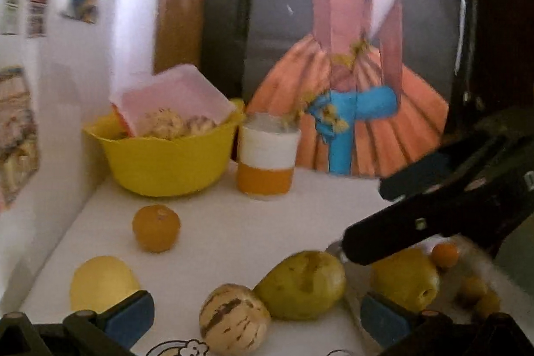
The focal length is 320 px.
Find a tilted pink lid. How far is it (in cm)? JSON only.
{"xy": [172, 96], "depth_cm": 38.4}
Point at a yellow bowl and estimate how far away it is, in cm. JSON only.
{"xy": [168, 164], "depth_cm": 35.2}
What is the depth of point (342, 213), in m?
0.420
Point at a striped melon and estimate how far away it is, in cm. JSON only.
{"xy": [234, 321], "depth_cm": 18.6}
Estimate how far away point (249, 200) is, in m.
0.427
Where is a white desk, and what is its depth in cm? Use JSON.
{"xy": [255, 227], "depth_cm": 36.9}
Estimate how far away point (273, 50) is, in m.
0.671
